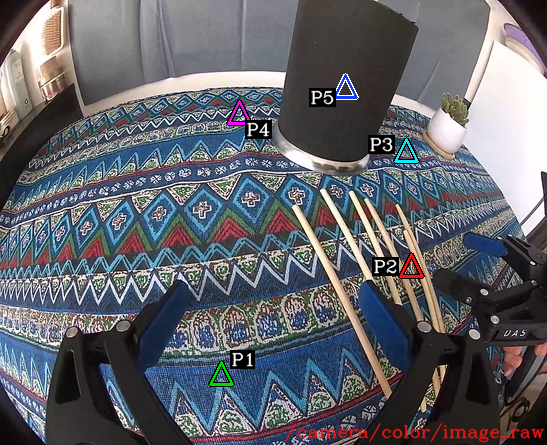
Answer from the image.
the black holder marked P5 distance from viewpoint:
129 mm
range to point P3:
256 mm
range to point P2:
143 mm
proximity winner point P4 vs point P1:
Point P1
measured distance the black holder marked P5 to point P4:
155 mm
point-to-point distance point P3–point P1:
340 mm
